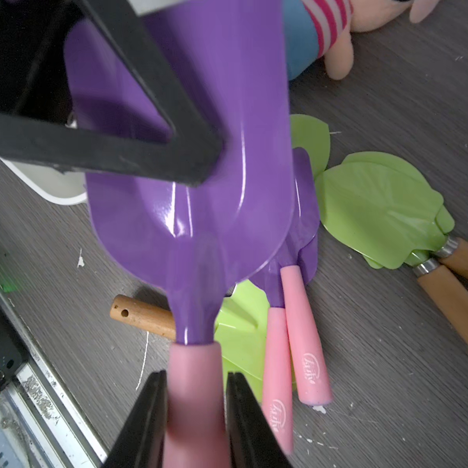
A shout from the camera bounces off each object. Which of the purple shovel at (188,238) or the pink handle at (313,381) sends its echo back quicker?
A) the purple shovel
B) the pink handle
A
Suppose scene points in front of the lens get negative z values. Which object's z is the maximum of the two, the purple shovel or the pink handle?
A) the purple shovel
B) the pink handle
A
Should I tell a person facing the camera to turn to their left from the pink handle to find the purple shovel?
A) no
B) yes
A
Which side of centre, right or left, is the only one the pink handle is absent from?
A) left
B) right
A
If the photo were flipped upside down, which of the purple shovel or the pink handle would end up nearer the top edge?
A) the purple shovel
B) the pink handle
B
